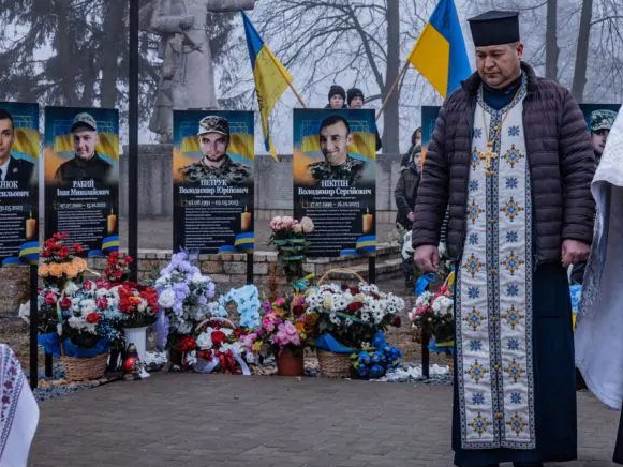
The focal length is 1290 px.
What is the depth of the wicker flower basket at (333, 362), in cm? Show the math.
Endpoints: (317, 363), (350, 363)
Physical size ≈ 22.9 cm
Size in pixels = 350 − 317 = 33 px
Distance from the camera = focal length × physical size / size in pixels = 1290 × 22.9 / 33 = 895.2 cm
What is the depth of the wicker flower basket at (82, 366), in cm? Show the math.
Endpoints: (63, 369), (107, 366)
Physical size ≈ 29.6 cm
Size in pixels = √((107 − 63)² + (369 − 366)²) = 44 px
Distance from the camera = focal length × physical size / size in pixels = 1290 × 29.6 / 44 = 867.8 cm
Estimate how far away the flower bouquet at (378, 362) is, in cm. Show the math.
Endpoints: (350, 359), (400, 359)
Physical size ≈ 34.8 cm
Size in pixels = 400 − 350 = 50 px
Distance from the camera = focal length × physical size / size in pixels = 1290 × 34.8 / 50 = 897.8 cm
